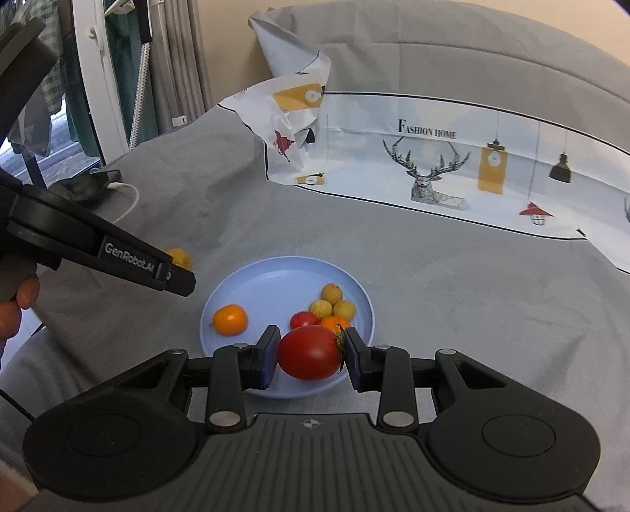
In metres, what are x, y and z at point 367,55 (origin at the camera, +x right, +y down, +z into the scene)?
(0.114, -0.441, 0.501)

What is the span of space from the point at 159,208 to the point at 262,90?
1.184 feet

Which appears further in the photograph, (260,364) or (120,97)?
(120,97)

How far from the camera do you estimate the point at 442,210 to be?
1.640 ft

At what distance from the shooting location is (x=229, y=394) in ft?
0.22

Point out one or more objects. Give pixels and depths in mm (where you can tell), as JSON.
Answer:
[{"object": "light blue plate", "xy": [275, 284], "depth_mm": 376}, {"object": "large red tomato", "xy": [310, 352], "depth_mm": 116}, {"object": "small tomato", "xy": [303, 320]}]

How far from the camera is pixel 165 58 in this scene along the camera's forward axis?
1.960 ft

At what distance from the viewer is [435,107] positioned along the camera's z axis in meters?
0.50

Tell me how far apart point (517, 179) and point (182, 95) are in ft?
3.15

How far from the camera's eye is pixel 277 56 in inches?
21.76

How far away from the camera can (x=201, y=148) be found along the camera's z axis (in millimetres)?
417

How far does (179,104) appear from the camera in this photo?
2.495ft

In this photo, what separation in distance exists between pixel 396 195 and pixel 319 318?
33.1 cm

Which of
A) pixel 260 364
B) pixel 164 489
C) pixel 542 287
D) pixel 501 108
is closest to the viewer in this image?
pixel 164 489

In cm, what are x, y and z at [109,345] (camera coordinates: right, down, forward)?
(-23.1, 9.3, 26.8)

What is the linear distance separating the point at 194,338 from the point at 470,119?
61.8 centimetres

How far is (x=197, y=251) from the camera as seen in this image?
407mm

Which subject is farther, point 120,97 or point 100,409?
point 120,97
